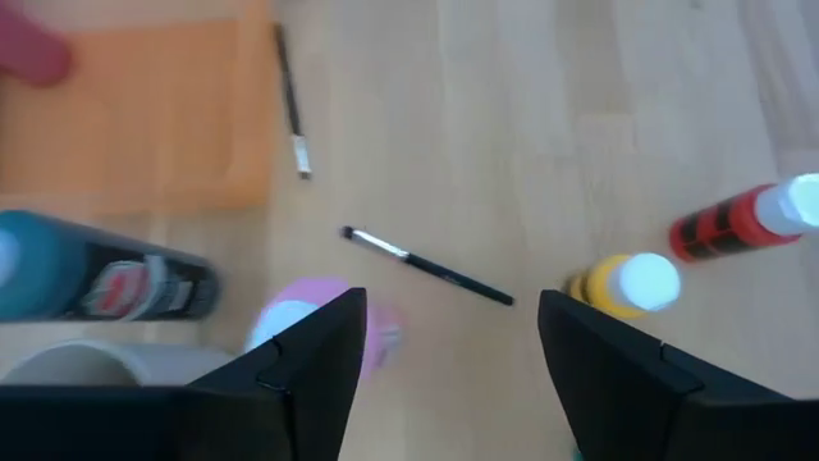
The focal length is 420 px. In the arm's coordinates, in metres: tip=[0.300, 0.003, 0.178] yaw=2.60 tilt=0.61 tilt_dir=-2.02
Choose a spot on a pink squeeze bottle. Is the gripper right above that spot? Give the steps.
Pink squeeze bottle: pixel (284, 311)
Spot straight below the gripper: (446, 330)
Offset right in the image ≈ -0.055 m
Offset up in the image ≈ 0.001 m
Image right, in the arm's axes = (cos(yaw), sin(yaw)) = (cos(2.60), sin(2.60)) = (-0.857, 0.516)
Image up, in the arm's axes = (-sin(yaw), cos(yaw)) = (-0.516, -0.857)
Move = offset right × image right + offset up × image up = -0.055 × (-0.857, 0.516) + 0.001 × (-0.516, -0.857) = (0.047, -0.029) m
Goal = tip + move = (0.300, 0.003) + (0.047, -0.029) = (0.347, -0.026) m
Distance to move = √(0.047² + (-0.029)²) = 0.055 m
Lined up (within 0.02 m)? 0.055 ≥ 0.02, so no
